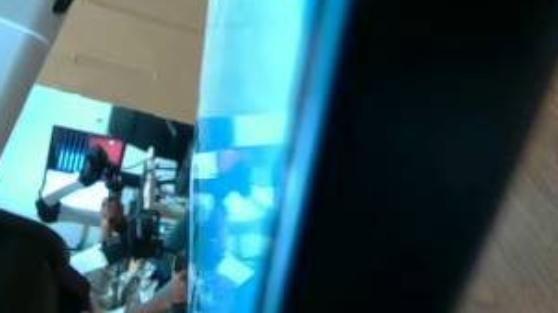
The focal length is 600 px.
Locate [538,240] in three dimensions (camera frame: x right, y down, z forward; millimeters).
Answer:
(173, 55, 409)

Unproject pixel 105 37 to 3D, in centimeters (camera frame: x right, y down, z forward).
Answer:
(-25.8, -17.7, 87.0)

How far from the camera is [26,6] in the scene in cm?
17.6

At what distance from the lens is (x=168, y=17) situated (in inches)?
34.19

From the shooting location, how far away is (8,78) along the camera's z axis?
0.193 m

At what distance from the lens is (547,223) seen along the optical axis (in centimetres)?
40.5

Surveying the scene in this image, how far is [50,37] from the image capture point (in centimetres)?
18.7

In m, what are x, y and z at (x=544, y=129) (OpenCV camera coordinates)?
(0.185, -0.019, 0.425)

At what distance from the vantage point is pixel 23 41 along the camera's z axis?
0.184m

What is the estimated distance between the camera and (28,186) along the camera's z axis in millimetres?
3466

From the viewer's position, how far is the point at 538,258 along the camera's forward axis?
1.331 ft

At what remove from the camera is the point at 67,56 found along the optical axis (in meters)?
0.877
